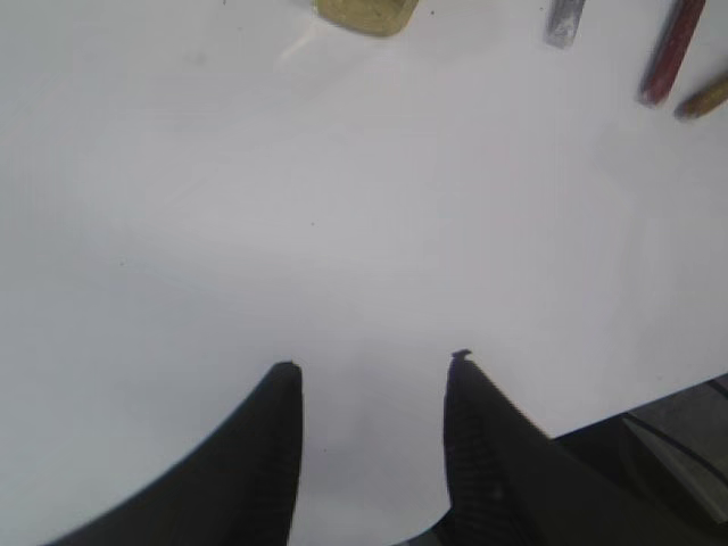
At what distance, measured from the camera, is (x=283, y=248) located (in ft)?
1.01

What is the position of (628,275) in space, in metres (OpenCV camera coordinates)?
(0.159, 0.013, 0.339)

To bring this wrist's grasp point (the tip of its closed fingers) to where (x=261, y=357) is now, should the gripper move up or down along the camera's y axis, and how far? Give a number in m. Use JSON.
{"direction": "down", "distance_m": 0.024}

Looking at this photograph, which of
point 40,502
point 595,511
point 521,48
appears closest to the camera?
point 595,511

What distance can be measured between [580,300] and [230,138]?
223mm

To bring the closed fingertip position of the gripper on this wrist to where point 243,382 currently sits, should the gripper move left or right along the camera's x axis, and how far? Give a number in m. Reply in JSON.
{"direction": "left", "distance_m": 0.067}

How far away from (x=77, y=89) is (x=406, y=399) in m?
0.24

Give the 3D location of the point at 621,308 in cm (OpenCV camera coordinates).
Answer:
(15.4, 3.2, 33.8)

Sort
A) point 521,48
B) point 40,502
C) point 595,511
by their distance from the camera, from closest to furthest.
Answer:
point 595,511
point 40,502
point 521,48

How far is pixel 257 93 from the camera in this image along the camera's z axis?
30.7 centimetres

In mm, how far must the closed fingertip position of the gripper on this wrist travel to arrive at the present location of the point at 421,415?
208

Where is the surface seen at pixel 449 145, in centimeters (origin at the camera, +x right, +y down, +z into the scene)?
(4.9, -6.3, 32.3)

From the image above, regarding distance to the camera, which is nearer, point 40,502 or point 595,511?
point 595,511

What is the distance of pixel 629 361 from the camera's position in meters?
0.34

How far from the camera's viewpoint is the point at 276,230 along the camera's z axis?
1.010ft

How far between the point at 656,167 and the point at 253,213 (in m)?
0.24

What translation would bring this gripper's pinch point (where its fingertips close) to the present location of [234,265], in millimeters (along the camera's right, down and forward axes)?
(-72, -26, 183)

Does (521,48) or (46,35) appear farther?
(521,48)

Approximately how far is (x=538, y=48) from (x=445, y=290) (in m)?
0.15

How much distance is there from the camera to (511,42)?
1.079 feet

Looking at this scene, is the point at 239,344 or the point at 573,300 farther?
the point at 573,300

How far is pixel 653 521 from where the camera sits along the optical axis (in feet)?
0.21

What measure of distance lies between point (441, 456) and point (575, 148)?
196mm

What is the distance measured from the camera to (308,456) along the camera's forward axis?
308mm

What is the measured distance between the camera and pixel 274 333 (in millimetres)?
306

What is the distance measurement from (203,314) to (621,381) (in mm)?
247

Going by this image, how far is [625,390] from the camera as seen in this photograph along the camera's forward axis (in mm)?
337
